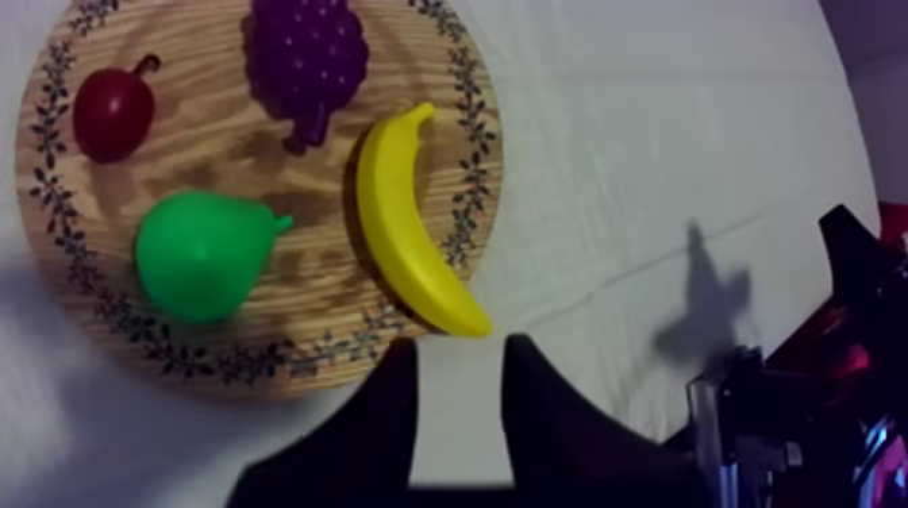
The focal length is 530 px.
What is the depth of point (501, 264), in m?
0.380
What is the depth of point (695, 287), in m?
0.468
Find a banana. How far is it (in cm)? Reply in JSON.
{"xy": [404, 223], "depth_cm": 31.1}
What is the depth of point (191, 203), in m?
0.252
